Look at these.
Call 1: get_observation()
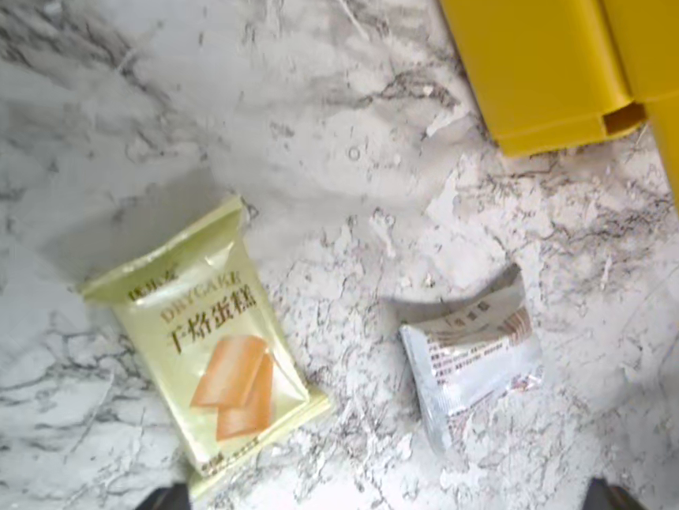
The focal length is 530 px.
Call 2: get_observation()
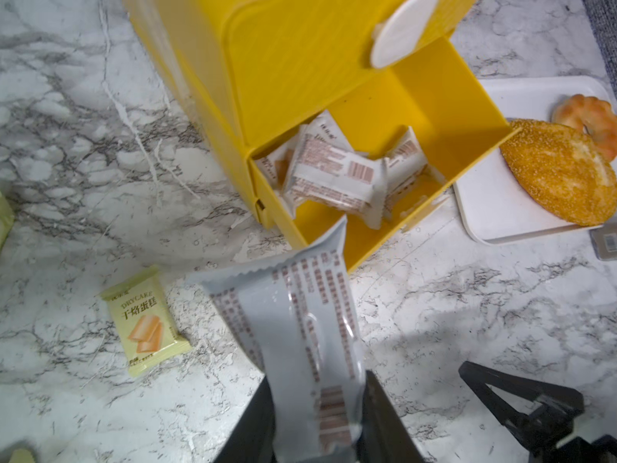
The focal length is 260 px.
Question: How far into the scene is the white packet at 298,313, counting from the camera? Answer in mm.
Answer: approx. 69 millimeters

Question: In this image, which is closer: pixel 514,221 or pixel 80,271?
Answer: pixel 80,271

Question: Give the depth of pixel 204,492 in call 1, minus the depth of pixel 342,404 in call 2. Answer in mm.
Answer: 118 millimeters

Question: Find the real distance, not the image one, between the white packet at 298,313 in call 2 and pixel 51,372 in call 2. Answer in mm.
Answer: approx. 297 millimeters

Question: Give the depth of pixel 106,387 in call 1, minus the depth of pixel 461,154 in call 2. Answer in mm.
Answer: -60 millimeters

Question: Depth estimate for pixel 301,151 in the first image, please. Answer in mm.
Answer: approx. 203 millimeters

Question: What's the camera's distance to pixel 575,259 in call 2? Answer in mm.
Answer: approx. 339 millimeters

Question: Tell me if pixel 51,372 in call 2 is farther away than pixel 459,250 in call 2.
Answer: no

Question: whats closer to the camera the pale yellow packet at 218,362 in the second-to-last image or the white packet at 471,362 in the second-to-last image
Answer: the pale yellow packet

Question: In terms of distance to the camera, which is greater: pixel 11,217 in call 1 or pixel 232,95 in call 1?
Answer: pixel 232,95 in call 1

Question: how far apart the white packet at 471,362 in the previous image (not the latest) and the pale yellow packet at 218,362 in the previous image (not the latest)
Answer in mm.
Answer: approx. 98 millimeters

